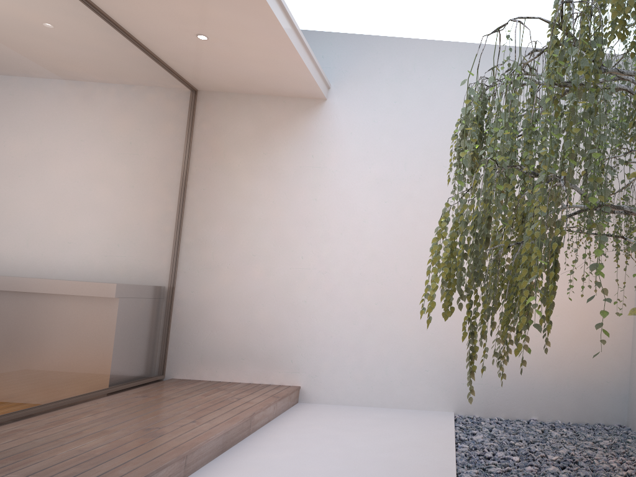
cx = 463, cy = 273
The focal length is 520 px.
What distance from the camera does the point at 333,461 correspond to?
9.55ft

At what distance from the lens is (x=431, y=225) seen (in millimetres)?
4494

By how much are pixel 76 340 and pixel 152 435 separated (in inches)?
43.3

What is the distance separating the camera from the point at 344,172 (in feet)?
14.7

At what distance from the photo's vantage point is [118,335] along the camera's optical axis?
372 centimetres

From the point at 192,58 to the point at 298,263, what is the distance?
1735 mm

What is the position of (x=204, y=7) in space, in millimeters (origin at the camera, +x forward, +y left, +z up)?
(3148, 1604, 1607)

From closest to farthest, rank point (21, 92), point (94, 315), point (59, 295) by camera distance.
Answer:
point (21, 92) → point (59, 295) → point (94, 315)

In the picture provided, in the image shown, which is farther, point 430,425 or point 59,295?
point 430,425

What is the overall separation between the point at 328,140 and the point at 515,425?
289 cm

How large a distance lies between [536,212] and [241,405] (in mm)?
2830

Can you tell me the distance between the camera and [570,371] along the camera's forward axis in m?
4.46

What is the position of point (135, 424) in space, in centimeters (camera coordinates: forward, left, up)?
(291, 182, -84)

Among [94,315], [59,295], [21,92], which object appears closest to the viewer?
[21,92]

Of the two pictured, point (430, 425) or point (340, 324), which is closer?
point (430, 425)

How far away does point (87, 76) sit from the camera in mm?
3199

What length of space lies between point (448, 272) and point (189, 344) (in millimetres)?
3533

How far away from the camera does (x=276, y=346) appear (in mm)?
4404

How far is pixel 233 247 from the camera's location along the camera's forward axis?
444cm

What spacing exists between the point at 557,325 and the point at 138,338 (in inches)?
130

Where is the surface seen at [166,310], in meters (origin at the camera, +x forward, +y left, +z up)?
(4.31, 2.46, -0.31)

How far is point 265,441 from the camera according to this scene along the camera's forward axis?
3205mm

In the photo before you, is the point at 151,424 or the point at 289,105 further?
the point at 289,105
